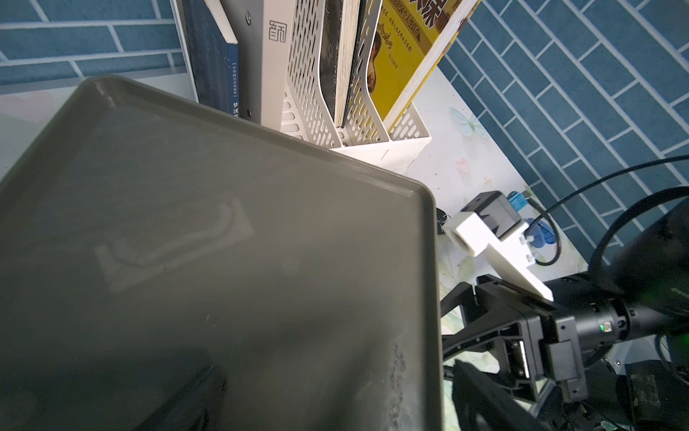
nearer the camera? the file holder at (278, 74) or point (87, 153)
Reply in plain English.
Looking at the file holder at (278, 74) and point (87, 153), what sits nearer the lens is point (87, 153).
How far is the file holder at (278, 74) to point (305, 323)? Measure in centimeters. Roughly is fine. Reply in plain English.
The distance separating the file holder at (278, 74) and point (305, 323) is roughly 20 cm.
What is the distance between the camera and point (305, 323)? Measure in centimeters. Roughly is fine. Reply in plain English.
The distance between the lens and point (305, 323) is 11 cm.
In this image, which is closer: point (213, 21) or point (478, 100)? Reply in plain English.
Of point (213, 21) and point (478, 100), the lower depth value goes to point (213, 21).
Say the depth of point (225, 233). Measure in centimeters. Roughly is fine. Reply in plain English.
Seen from the camera, point (225, 233) lies at a depth of 12 cm.
